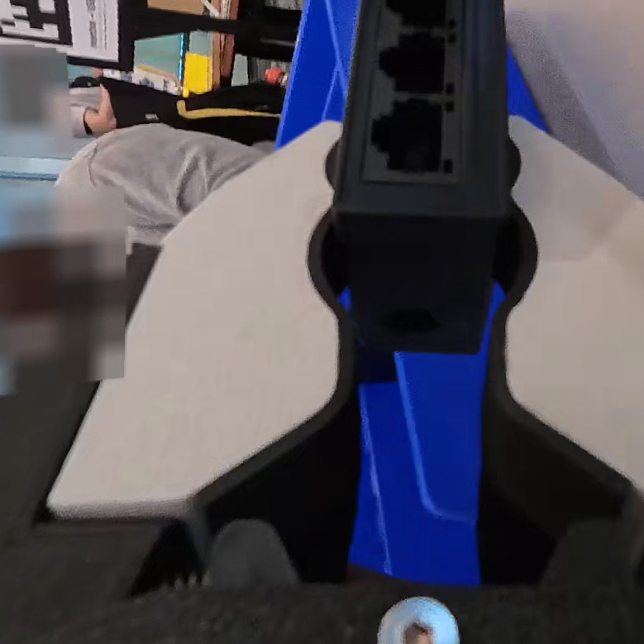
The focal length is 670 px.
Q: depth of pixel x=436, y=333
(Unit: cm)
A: Close to 11.8 centimeters.
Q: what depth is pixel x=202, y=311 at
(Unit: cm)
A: 8.8 centimeters from the camera.
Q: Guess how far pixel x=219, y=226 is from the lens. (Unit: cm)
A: 10.0 centimeters or so.
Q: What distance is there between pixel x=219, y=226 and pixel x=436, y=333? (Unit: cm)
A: Close to 4.3 centimeters.
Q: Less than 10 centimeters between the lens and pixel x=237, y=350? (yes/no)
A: Yes
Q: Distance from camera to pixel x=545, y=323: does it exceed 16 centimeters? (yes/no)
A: No
